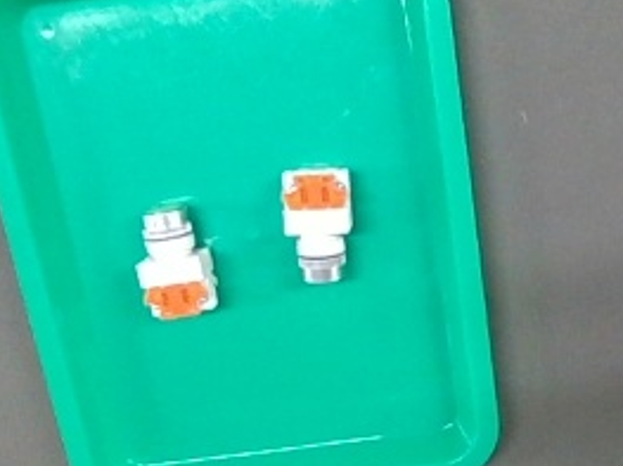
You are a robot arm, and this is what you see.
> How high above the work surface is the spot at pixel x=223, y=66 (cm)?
0.0
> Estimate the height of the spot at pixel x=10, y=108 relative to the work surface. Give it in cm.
2.1
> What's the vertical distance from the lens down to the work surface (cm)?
54.6
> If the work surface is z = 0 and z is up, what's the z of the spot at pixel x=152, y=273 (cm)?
2.9
